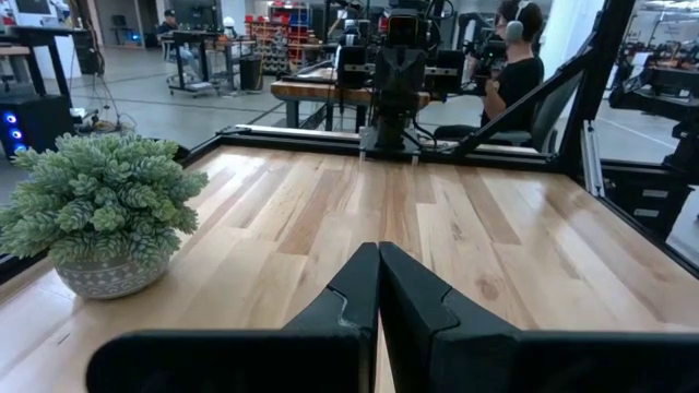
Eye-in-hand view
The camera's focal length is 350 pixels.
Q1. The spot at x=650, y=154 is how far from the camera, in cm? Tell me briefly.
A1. The spot at x=650, y=154 sits 353.4 centimeters from the camera.

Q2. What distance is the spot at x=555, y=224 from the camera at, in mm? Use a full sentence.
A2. Seen from the camera, the spot at x=555, y=224 lies at a depth of 515 millimeters.

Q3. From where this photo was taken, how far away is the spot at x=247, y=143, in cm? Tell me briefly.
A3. The spot at x=247, y=143 sits 77.5 centimeters from the camera.

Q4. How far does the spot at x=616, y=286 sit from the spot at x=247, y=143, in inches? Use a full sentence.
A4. The vector from the spot at x=247, y=143 to the spot at x=616, y=286 has a length of 27.0 inches.

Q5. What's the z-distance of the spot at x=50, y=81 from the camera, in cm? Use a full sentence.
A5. Along the camera's viewing axis, the spot at x=50, y=81 is 368.3 centimeters out.

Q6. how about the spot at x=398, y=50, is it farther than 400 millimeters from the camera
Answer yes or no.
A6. Yes

